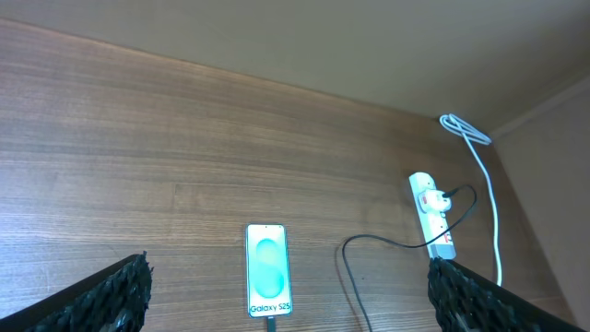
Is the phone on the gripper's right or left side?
left
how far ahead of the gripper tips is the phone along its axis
31 centimeters
